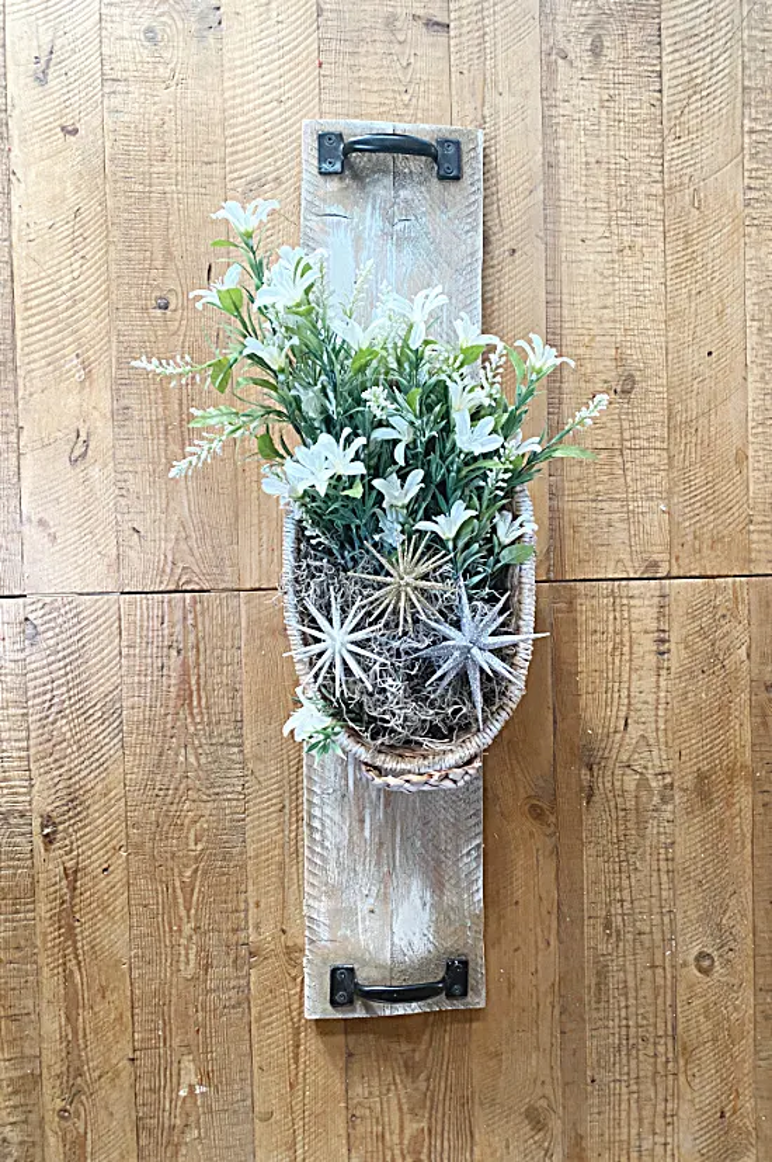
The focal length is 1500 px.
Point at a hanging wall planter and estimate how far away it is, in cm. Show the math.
Location: (389, 537)
Opposite edges: (368, 129), (410, 1008)
Size in the image = sqrt((410 - 368)^2 + (1008 - 129)^2) = 880 px
Physical size ≈ 66.5 cm
Depth = focal length * physical size / size in the image = 1500 * 66.5 / 880 = 113.4 cm
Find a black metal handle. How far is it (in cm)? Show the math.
Location: (389, 145)
Opposite edges: (319, 148), (459, 155)
Size in the image = sqrt((459 - 319)^2 + (155 - 148)^2) = 140 px
Physical size ≈ 11.7 cm
Depth = focal length * physical size / size in the image = 1500 * 11.7 / 140 = 125.4 cm
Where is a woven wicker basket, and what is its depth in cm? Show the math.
Location: (440, 755)
Opposite edges: (434, 788), (518, 491)
Size in the image = sqrt((518 - 434)^2 + (788 - 491)^2) = 309 px
Physical size ≈ 23.4 cm
Depth = focal length * physical size / size in the image = 1500 * 23.4 / 309 = 113.6 cm
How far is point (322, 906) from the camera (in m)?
1.273
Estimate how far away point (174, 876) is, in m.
1.285
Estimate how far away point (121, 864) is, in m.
1.281
